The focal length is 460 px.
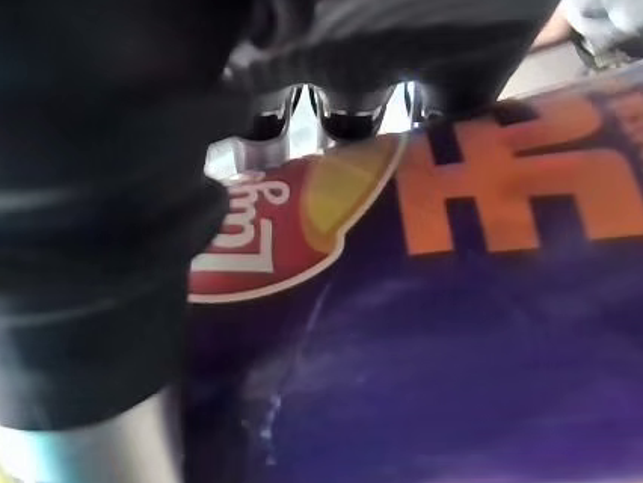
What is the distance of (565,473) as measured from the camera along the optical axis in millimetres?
74

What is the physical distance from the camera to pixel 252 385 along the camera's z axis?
0.080 meters

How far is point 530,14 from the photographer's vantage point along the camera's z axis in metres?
0.079

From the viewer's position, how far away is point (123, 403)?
0.060 m

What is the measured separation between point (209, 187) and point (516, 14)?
5.4 cm

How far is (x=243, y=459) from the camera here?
77mm

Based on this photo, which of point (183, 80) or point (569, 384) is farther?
point (569, 384)

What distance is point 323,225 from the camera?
0.298 ft

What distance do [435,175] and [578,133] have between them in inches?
1.03

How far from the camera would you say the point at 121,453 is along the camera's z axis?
6.2 centimetres

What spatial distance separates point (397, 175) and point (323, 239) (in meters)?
0.019

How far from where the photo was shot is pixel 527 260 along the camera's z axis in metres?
0.082

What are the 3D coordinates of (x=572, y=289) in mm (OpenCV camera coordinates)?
(40, 8, 79)

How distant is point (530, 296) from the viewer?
0.259ft

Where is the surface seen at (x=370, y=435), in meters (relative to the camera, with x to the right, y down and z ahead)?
(0.008, 0.033, 0.076)

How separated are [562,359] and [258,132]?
0.102 metres

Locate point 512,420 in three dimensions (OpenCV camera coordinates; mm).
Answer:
(31, 29, 75)

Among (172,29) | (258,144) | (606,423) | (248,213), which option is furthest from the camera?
(258,144)

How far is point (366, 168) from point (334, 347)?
3.7 cm

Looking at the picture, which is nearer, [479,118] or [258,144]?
[479,118]

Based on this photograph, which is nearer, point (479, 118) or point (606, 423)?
point (606, 423)

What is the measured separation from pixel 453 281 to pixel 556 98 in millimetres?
44

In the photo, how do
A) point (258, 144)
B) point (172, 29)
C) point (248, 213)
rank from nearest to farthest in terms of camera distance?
point (172, 29)
point (248, 213)
point (258, 144)
